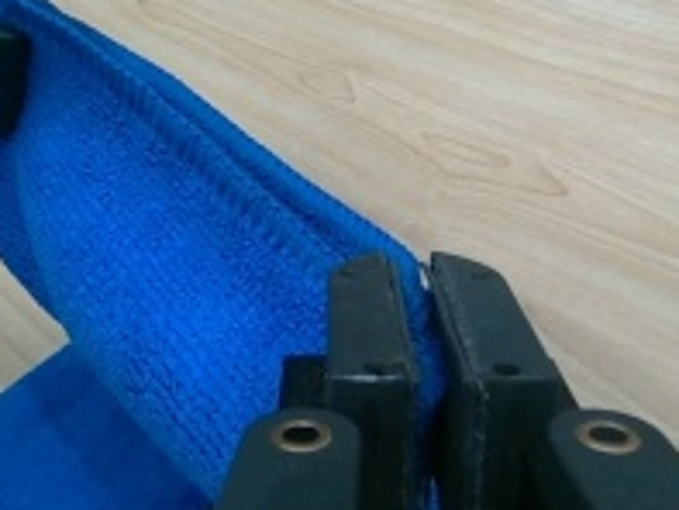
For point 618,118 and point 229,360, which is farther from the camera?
point 618,118

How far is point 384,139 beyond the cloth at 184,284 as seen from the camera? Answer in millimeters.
176

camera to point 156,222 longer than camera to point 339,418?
yep

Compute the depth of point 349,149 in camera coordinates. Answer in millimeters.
291

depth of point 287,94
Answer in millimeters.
321

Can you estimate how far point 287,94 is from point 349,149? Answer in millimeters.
48

